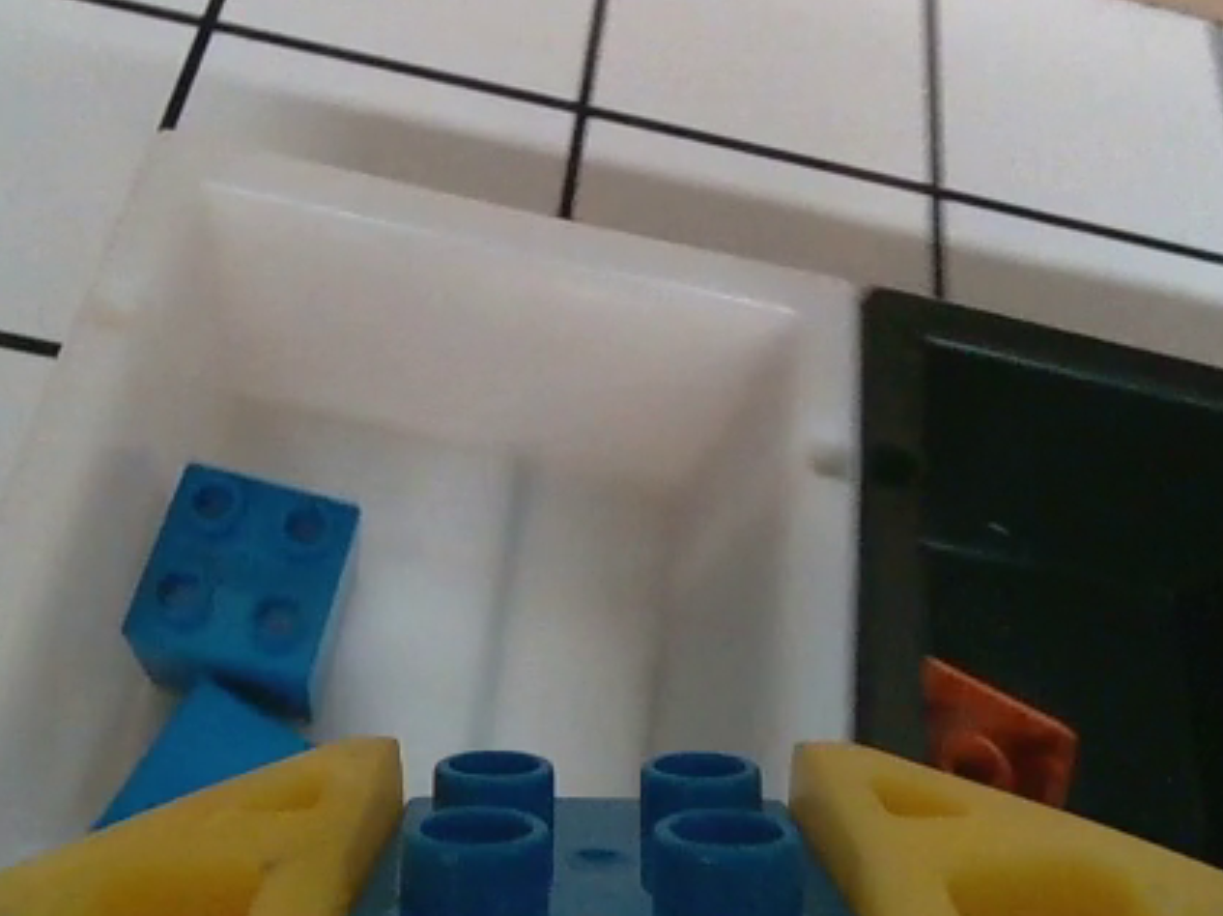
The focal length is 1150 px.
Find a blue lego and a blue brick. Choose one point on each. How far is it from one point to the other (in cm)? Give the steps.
Blue lego: pixel (239, 595), depth ≈ 19.0 cm
Blue brick: pixel (213, 740), depth ≈ 18.7 cm
Offset across the image ≈ 2.3 cm
Depth offset = 19.0 - 18.7 = 0.3 cm
Straight-line distance = √(offset across the image² + depth offset²) = √(2.3² + 0.3²) = 2.3 cm
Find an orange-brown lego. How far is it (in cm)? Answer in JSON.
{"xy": [992, 740], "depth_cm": 22.1}
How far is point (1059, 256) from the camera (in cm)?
31.2
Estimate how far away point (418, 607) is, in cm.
23.4
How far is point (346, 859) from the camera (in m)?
0.076
